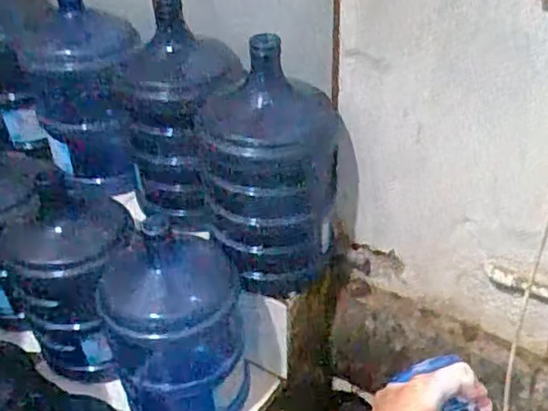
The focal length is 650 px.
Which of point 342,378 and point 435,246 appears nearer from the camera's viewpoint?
point 435,246

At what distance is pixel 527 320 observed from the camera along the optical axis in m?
1.208

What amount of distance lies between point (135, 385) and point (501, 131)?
855 mm

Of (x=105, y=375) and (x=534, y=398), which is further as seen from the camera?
(x=105, y=375)

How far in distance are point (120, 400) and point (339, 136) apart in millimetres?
763

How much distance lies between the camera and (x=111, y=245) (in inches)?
51.41

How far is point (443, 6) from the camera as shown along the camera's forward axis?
106.2 cm

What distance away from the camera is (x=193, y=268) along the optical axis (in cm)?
129.5

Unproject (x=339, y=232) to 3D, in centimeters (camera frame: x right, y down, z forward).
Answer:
(14.6, 6.1, 142.3)

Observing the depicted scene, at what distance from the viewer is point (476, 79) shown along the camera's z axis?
1.085 metres

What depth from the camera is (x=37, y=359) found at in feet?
4.714

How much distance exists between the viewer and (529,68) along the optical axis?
0.985 meters

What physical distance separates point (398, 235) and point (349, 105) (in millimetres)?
288

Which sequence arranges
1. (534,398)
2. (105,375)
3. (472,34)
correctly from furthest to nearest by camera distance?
1. (105,375)
2. (534,398)
3. (472,34)

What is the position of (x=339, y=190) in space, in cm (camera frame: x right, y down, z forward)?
(14.3, -3.1, 140.2)

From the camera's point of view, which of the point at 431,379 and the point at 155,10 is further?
the point at 155,10

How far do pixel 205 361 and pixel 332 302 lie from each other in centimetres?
32.7

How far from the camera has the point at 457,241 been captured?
1248 mm

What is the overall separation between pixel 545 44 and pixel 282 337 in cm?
78.6

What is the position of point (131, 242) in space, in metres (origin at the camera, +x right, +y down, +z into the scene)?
(-0.283, 0.076, 1.296)

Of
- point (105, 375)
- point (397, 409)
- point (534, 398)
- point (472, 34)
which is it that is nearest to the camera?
point (397, 409)

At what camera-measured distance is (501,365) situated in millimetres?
1285

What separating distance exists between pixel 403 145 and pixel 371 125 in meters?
0.079
